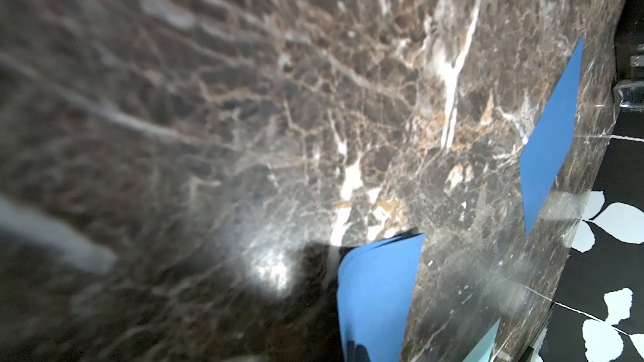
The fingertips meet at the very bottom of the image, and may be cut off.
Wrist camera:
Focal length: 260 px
the blue paper at pixel [378, 269] left-right relation to gripper = Right.
forward gap from the jaw tips along the approach axis to the blue paper at pixel [378, 269] = 17mm.
Cam-frame end effector up/down to face the blue paper at pixel [378, 269] = Up.
